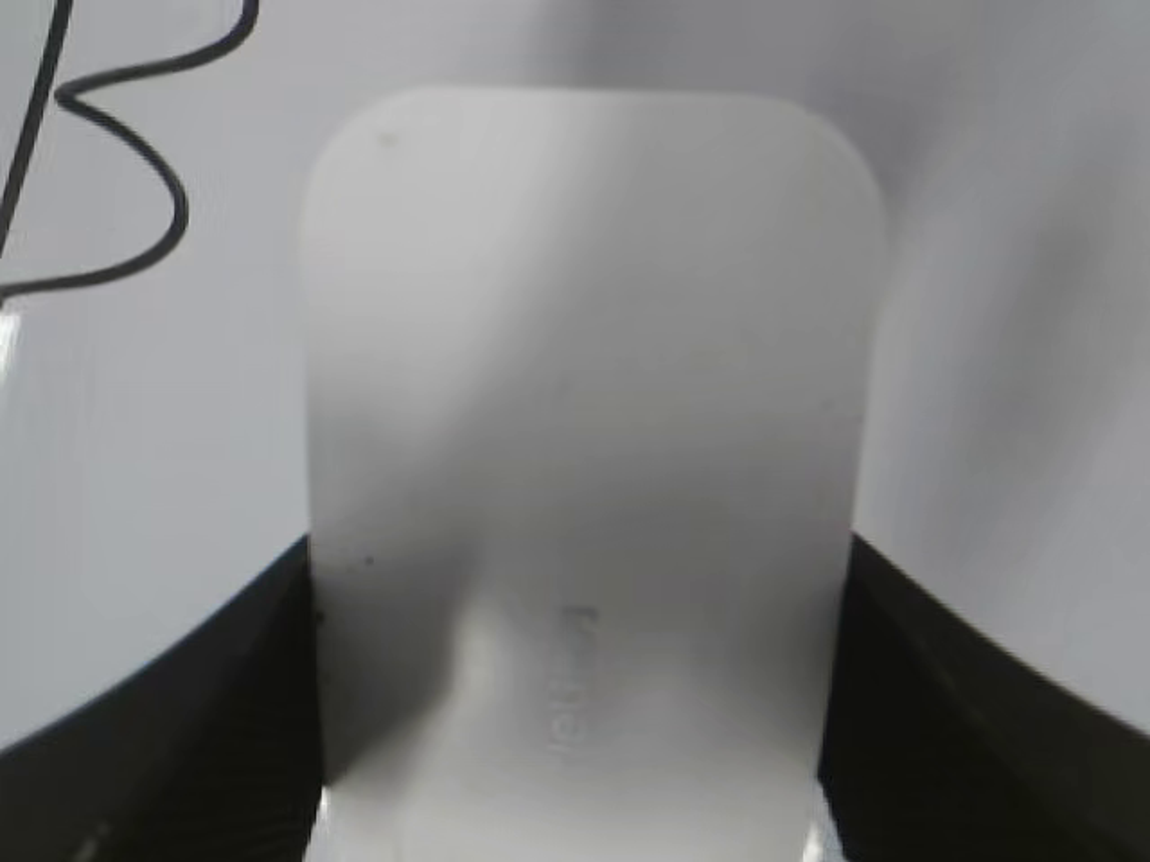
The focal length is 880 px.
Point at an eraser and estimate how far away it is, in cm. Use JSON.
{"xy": [584, 467], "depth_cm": 9.6}
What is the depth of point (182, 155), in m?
0.210
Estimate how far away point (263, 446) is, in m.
0.224
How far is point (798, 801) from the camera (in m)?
0.103
